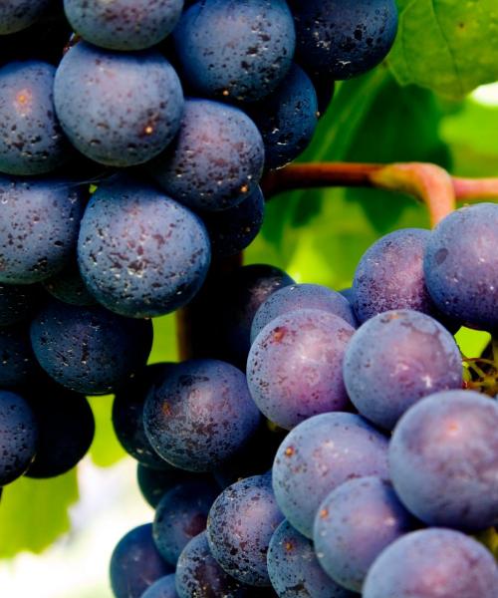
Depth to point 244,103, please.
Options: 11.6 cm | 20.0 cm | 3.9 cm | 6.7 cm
20.0 cm
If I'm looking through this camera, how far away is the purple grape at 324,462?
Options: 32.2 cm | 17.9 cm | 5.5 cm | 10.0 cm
17.9 cm
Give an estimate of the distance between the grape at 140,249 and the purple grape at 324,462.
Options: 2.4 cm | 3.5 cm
3.5 cm
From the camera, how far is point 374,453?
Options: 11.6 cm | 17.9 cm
17.9 cm
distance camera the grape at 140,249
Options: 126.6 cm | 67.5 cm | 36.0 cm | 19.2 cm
19.2 cm
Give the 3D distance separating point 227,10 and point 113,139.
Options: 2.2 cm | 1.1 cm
2.2 cm
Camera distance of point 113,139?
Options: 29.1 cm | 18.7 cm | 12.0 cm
18.7 cm
